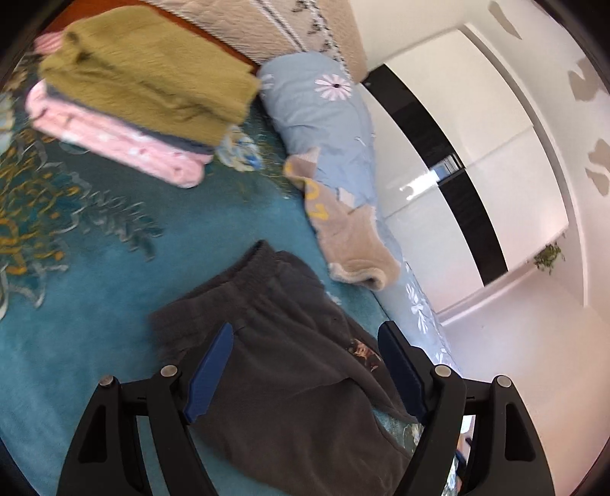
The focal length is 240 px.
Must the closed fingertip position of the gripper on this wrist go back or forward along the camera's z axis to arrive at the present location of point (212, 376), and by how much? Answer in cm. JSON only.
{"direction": "back", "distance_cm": 4.9}

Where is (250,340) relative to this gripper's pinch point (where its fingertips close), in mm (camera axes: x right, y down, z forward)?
(-56, 47, 102)

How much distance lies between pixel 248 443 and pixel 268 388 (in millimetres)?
67

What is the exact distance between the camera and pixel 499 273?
1.50m

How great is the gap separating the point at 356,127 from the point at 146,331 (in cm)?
85.9

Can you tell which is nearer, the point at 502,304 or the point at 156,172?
the point at 156,172

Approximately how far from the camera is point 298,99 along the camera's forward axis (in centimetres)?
65.0

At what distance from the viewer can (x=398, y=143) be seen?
1.47 meters

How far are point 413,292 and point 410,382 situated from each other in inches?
40.70

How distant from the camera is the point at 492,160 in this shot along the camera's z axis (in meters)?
1.25

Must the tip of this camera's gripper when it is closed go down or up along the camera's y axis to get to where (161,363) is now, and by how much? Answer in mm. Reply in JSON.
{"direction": "down", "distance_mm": 54}

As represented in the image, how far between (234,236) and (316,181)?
40.8cm

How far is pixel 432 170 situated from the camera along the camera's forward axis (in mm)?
1460

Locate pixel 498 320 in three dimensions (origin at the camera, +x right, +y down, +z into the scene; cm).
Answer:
(239.8, 72.0, 210.8)

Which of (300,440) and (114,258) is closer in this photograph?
(114,258)

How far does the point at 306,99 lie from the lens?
0.65 meters

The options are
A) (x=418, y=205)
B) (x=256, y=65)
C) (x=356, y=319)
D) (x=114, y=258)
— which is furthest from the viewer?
(x=418, y=205)

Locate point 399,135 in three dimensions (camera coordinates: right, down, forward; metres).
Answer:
(0.693, -0.923, 1.442)

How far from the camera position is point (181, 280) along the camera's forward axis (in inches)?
9.01

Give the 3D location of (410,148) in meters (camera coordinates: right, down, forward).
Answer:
(0.777, -0.827, 1.454)

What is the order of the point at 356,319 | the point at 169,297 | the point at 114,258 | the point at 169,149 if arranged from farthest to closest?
the point at 356,319, the point at 169,149, the point at 169,297, the point at 114,258

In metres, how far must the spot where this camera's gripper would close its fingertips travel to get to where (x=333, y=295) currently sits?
0.39

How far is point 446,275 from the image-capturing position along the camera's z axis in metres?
1.68

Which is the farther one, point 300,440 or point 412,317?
point 412,317

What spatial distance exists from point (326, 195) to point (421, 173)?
1.28 meters

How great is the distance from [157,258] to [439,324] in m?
1.61

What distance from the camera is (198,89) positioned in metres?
0.18
